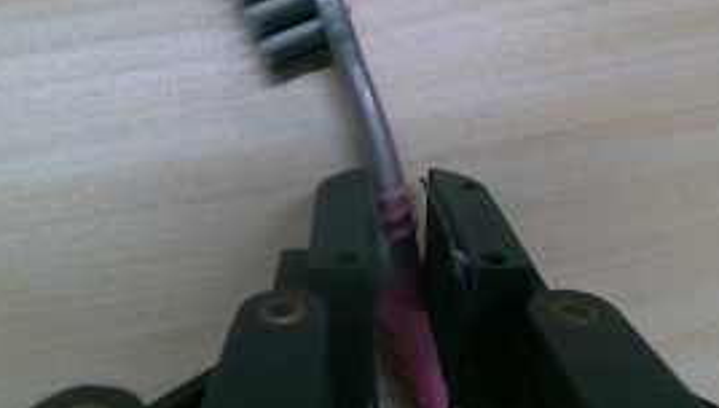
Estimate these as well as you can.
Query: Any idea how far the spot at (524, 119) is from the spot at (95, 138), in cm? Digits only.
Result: 8.4
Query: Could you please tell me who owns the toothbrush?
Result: The photo can't show that.
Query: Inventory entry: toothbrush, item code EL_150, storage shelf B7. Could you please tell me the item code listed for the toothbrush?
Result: The item code listed for the toothbrush is EL_150.
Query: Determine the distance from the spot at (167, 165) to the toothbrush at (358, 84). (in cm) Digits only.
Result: 3.8
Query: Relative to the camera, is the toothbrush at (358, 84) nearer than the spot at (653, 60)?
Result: Yes.
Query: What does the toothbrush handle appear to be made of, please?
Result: The handle appears to be made of plastic.
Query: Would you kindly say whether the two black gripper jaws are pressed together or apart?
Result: They are apart.
